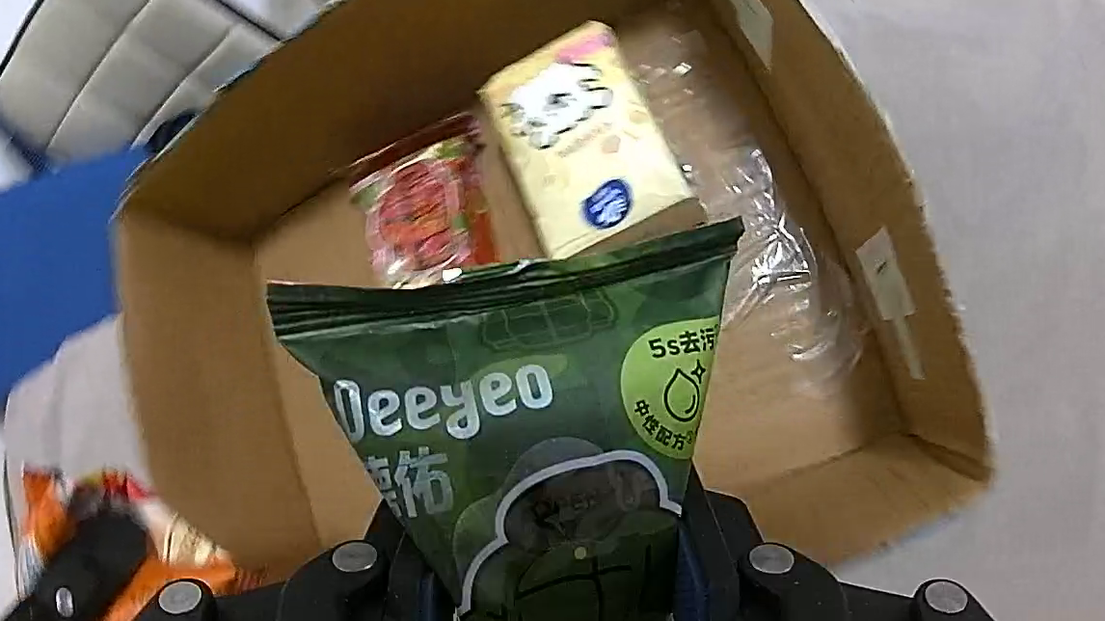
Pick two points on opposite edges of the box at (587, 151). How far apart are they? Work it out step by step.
True size ≈ 5.8 cm
Edge pixels: (519, 187), (652, 119)
Size in the image = √((652 - 519)² + (187 - 119)²) = 149 px
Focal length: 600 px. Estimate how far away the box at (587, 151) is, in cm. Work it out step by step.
Distance = focal length · true size / size in the image = 600 · 5.8 / 149 = 23.4 cm
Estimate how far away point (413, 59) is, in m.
0.25
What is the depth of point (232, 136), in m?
0.25
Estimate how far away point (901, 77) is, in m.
0.24
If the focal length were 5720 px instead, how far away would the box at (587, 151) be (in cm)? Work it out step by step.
Distance = focal length · true size / size in the image = 5720 · 5.8 / 149 = 222.7 cm
